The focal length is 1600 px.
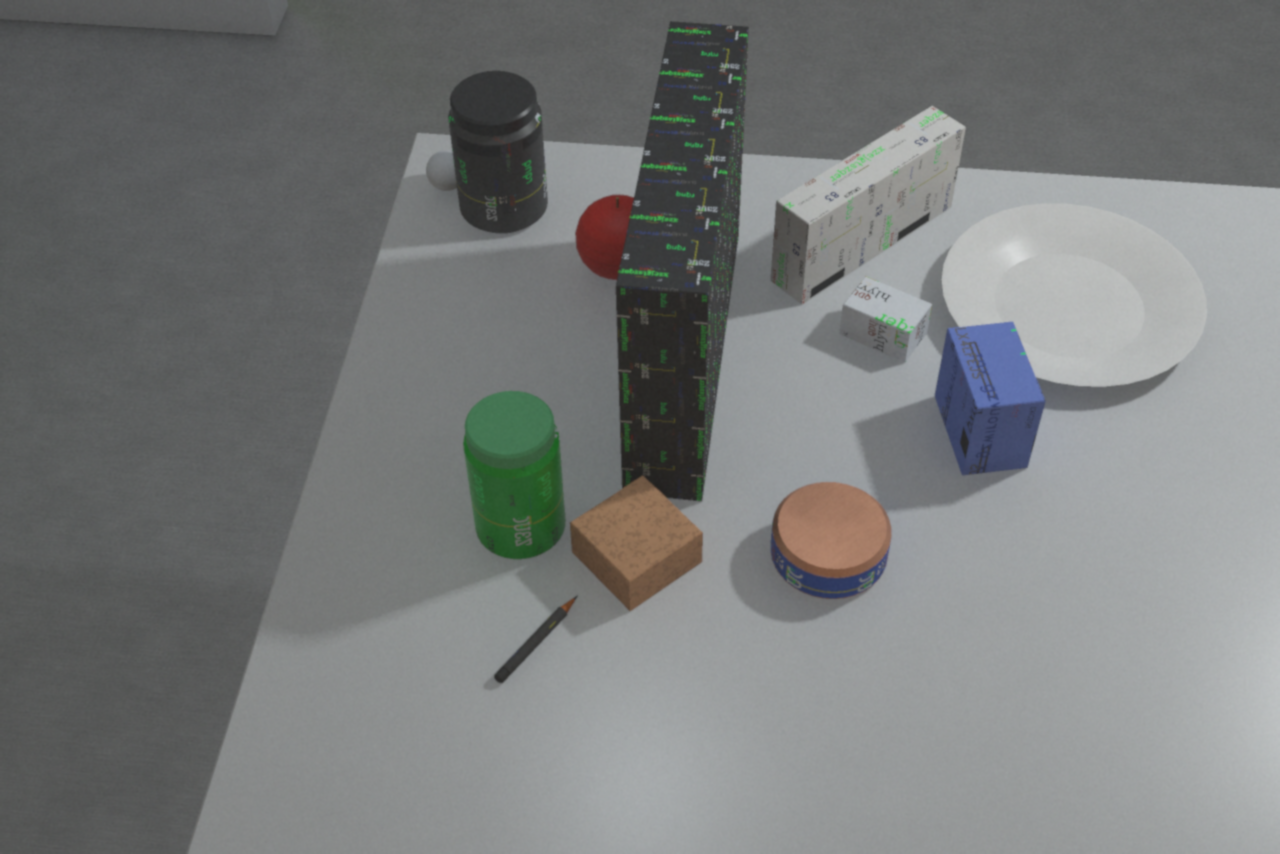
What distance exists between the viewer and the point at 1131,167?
2.428 metres

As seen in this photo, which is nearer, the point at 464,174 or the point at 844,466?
the point at 844,466

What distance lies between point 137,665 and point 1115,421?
3.855 feet

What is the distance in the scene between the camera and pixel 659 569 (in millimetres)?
1125

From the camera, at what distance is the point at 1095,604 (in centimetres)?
113.5

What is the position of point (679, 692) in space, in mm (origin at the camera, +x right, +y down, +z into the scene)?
(27, 181, 1092)

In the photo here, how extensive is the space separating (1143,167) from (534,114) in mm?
1399

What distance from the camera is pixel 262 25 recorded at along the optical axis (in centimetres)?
265.1

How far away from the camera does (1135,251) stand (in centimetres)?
135.3

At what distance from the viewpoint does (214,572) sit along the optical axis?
6.414 ft

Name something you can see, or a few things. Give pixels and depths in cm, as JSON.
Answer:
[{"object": "box", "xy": [681, 259], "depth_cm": 105.5}]

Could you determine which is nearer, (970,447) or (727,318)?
(970,447)

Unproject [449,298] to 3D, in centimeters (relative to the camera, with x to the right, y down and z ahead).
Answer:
(-16.0, -10.8, 134.3)

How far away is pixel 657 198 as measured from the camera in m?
1.095

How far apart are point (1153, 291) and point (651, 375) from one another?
482 mm

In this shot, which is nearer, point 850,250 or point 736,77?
point 736,77

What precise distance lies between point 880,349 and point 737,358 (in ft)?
0.379

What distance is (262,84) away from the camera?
2.584 m
